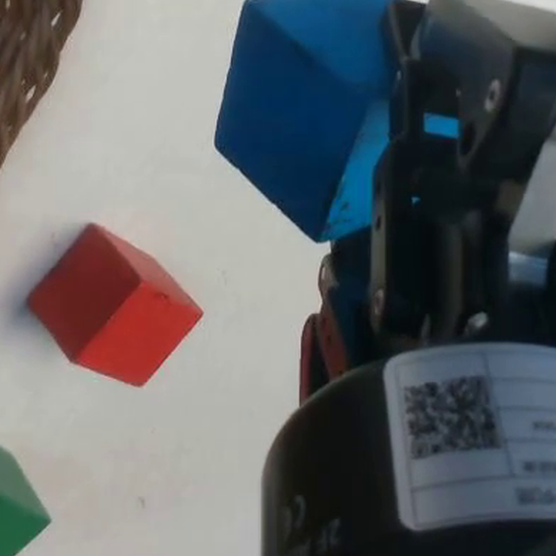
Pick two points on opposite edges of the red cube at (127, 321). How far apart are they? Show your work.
Actual size ≈ 6.7 cm
Edges: (58, 263), (168, 356)
Apparent size = √((168 − 58)² + (356 − 263)²) = 144 px
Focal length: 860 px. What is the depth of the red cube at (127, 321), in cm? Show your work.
Distance = focal length × actual size / apparent size = 860 × 6.7 / 144 = 40.0 cm
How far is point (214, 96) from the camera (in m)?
0.410
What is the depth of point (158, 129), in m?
0.400
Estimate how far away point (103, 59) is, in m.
0.362
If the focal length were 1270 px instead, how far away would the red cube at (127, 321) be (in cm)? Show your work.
Distance = focal length × actual size / apparent size = 1270 × 6.7 / 144 = 59.1 cm
